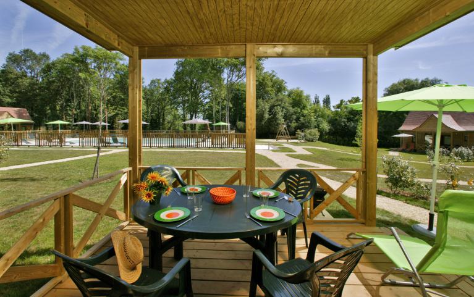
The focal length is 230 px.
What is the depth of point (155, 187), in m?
1.79
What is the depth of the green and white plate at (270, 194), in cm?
217.0
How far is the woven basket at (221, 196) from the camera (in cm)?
187.2
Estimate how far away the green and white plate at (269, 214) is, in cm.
164.1
